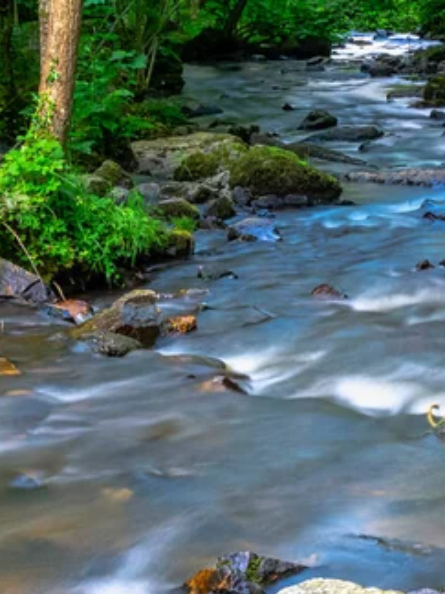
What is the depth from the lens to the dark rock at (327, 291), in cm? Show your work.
Opposite edges: (310, 293), (348, 296)
True size parallel to the image plane ≈ 31.9 cm
Size in the image = √((348 − 310)² + (296 − 293)²) = 38 px
Focal length ≈ 1020 px
Distance = focal length × true size / size in the image = 1020 × 31.9 / 38 = 856.3 cm
